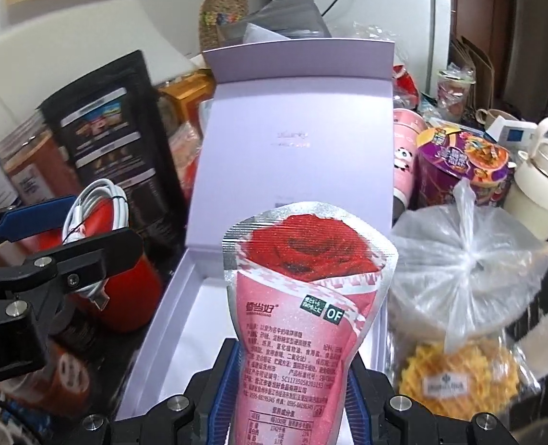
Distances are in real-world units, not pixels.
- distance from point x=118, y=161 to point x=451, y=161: 395 millimeters
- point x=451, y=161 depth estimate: 316 millimeters
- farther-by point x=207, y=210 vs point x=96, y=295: 215 millimeters
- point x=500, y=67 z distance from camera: 2372 millimeters
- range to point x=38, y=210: 134 millimeters
